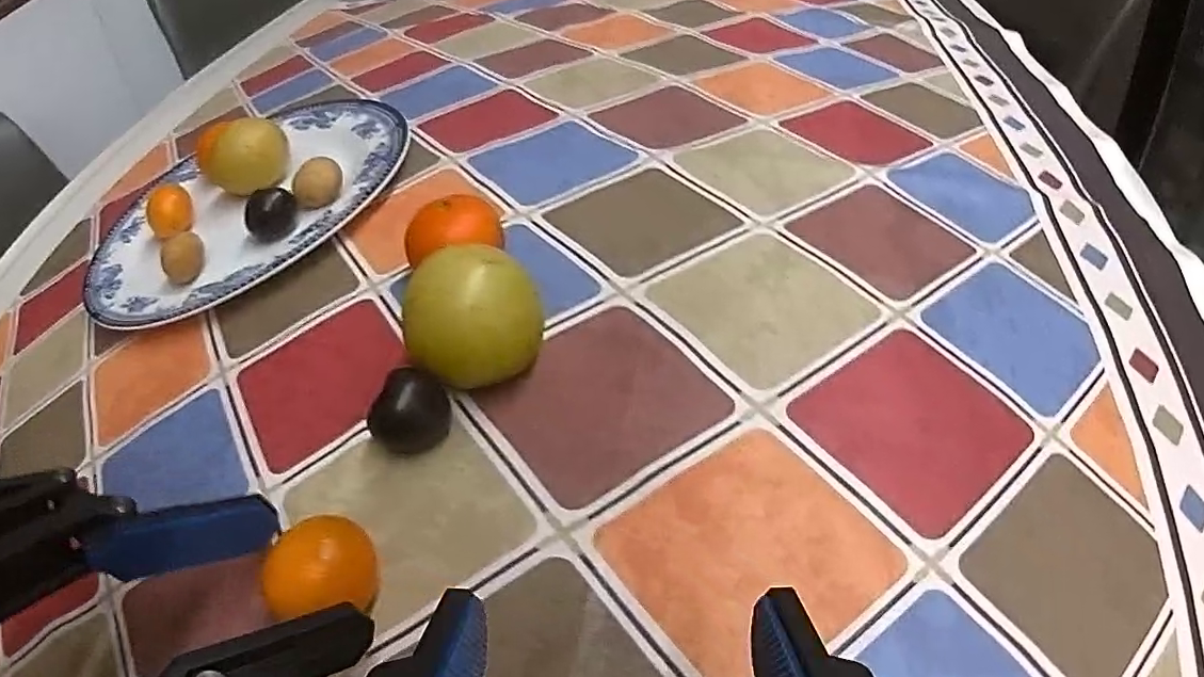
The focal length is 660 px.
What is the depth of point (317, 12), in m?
0.630
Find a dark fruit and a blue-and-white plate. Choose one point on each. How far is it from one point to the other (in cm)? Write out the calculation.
Dark fruit: at (410, 413), depth ≈ 19.7 cm
Blue-and-white plate: at (363, 134), depth ≈ 34.7 cm
Offset across the image ≈ 19.4 cm
Depth offset = 34.7 - 19.7 = 15.0 cm
Total distance = √(offset across the image² + depth offset²) = √(19.4² + 15.0²) = 24.5 cm
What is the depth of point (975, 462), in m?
0.193
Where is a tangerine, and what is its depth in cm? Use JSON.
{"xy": [167, 206], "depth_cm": 30.0}
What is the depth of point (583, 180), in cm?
30.3
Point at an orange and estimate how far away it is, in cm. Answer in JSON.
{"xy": [321, 562], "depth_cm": 16.0}
